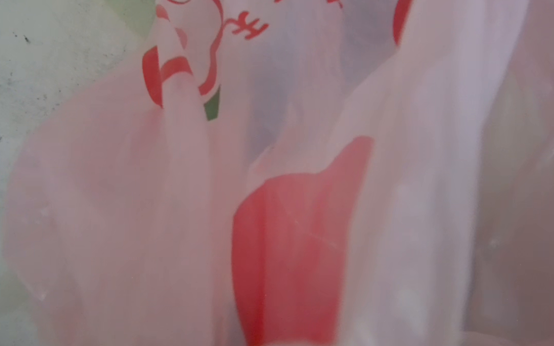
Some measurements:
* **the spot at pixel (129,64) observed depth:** 166 millimetres.
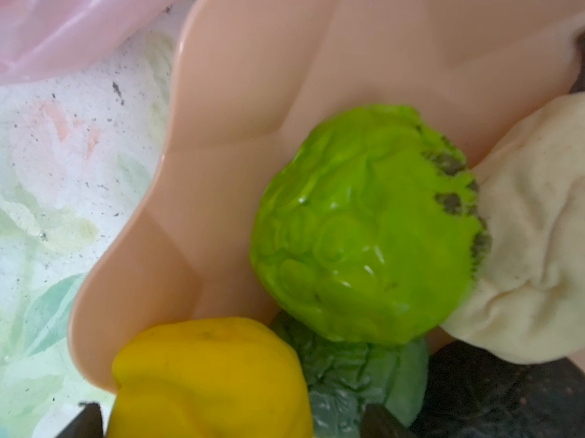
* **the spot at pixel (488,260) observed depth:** 127 millimetres.
